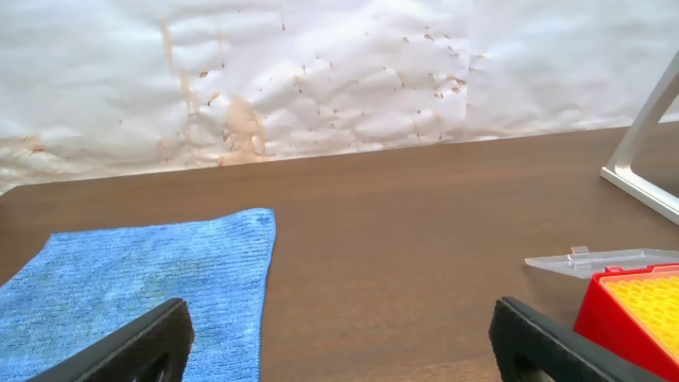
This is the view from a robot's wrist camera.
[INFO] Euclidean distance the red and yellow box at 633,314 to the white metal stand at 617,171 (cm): 32.1
